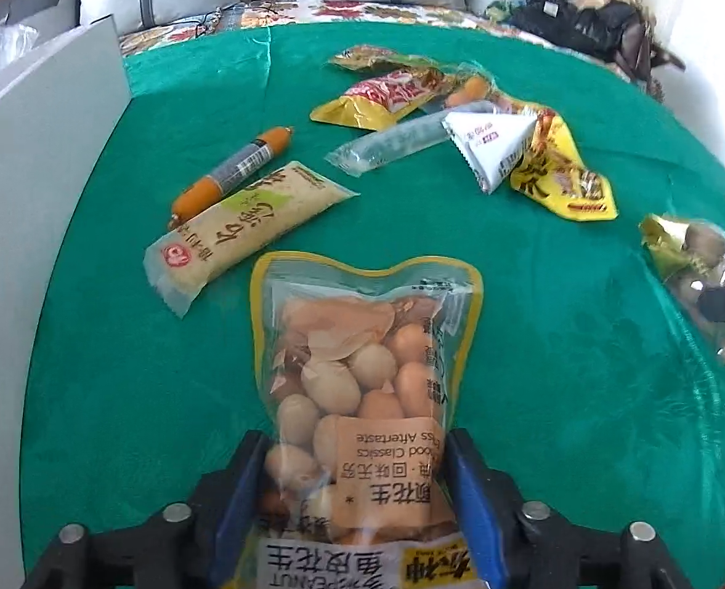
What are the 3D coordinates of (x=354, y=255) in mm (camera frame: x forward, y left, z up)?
(172, 4, 18)

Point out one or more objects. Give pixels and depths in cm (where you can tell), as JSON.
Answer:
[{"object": "beige packet", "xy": [239, 224], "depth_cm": 16.0}, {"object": "white triangular pack", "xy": [491, 144], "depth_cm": 19.9}, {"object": "clear tube pack", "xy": [385, 144]}, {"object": "green cloth", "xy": [102, 380], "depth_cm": 12.7}, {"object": "orange sausage stick", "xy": [232, 170], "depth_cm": 18.9}, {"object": "clear yellow-edged peanut bag", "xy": [362, 410]}]

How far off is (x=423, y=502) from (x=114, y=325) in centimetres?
14.5

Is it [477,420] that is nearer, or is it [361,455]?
[361,455]

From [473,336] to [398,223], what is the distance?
70mm

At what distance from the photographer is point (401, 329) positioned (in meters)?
0.124

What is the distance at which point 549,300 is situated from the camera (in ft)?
0.544

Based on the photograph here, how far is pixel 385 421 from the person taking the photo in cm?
10.3

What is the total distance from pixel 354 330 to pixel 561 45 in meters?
1.285

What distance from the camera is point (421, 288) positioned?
5.57 inches

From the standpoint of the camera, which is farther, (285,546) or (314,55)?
(314,55)

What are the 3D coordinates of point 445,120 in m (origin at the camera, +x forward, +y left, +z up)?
(0.219, -0.052, 0.112)

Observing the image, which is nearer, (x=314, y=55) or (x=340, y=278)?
(x=340, y=278)

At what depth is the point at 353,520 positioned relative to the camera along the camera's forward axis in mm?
86

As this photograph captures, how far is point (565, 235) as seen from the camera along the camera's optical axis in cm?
19.6

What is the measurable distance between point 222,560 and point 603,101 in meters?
0.563

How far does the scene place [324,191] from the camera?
18.2 centimetres

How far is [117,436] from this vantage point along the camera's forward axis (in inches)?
4.51
